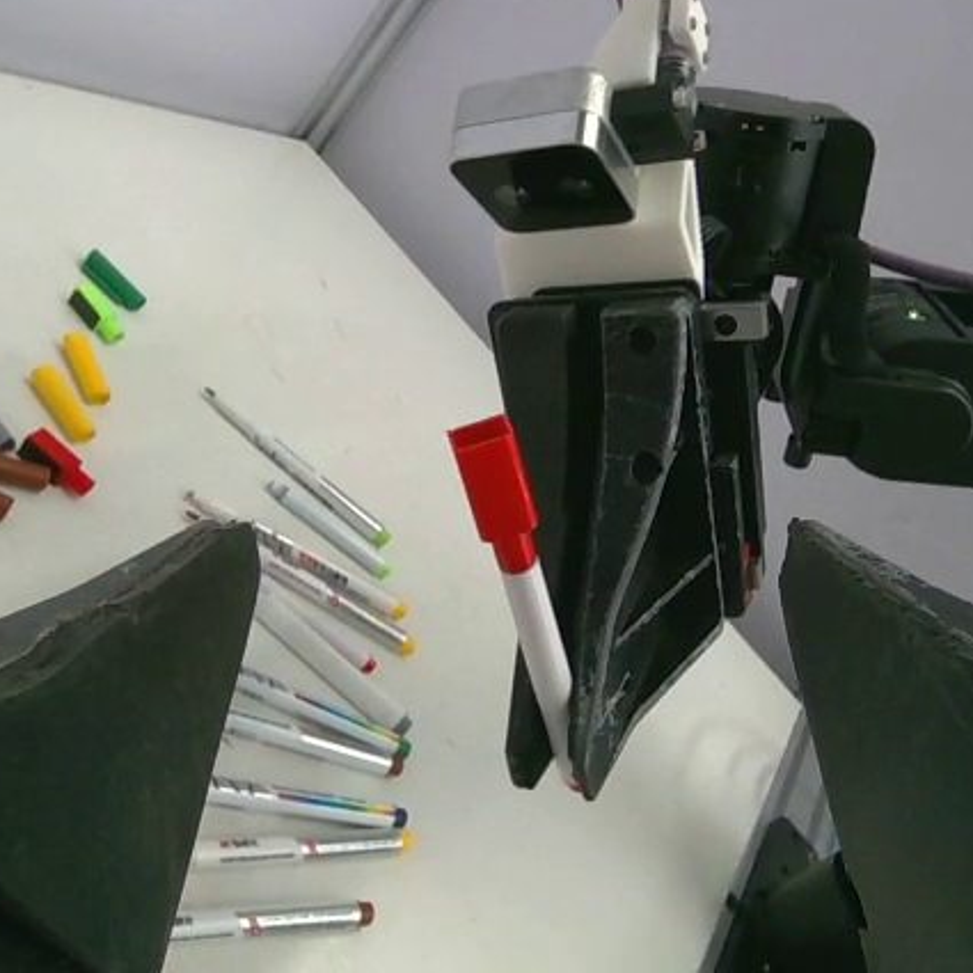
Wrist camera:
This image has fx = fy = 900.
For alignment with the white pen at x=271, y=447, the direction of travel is left.
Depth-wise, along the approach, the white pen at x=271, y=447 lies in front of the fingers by two hundred thirty-six millimetres.
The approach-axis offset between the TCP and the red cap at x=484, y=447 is thirty-six millimetres.
